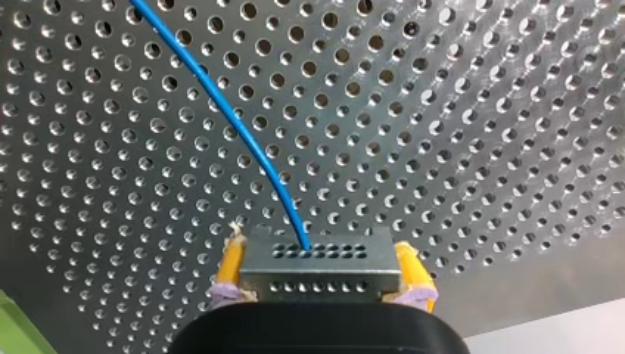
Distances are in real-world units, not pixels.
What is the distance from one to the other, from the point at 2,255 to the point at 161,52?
0.201 metres

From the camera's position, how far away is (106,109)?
271 millimetres

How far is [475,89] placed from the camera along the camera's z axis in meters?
0.260

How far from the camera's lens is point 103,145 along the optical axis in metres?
0.285

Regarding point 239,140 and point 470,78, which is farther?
point 239,140

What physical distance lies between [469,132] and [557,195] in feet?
0.255

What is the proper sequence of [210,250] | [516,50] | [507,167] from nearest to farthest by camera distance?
[516,50], [507,167], [210,250]

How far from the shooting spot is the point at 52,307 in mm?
346

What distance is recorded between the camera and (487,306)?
33.6 cm

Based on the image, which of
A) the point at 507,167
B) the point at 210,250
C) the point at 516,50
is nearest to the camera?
the point at 516,50

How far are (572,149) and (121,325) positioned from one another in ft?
1.140

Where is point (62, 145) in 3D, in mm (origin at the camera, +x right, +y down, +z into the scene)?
(-159, -28, 282)

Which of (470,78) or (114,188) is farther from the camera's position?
(114,188)

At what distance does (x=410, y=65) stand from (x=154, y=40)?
14.6 centimetres

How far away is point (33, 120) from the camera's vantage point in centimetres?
27.6

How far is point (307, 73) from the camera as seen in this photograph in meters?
0.260

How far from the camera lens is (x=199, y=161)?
0.942ft

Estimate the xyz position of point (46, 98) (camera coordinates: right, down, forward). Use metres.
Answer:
(-0.161, -0.055, 0.268)

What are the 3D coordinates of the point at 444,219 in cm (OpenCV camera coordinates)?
(8.8, 2.0, 30.1)

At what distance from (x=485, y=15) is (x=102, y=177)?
253 mm

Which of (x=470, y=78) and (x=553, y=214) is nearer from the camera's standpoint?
(x=470, y=78)

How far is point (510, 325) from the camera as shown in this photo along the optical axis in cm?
34.4
